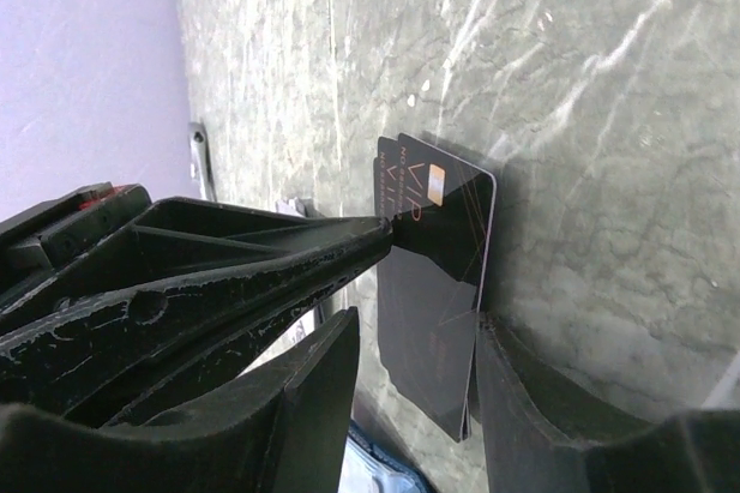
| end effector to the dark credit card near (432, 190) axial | 3.7 cm |
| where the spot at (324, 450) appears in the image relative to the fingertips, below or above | below |
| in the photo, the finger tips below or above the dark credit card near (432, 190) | below |
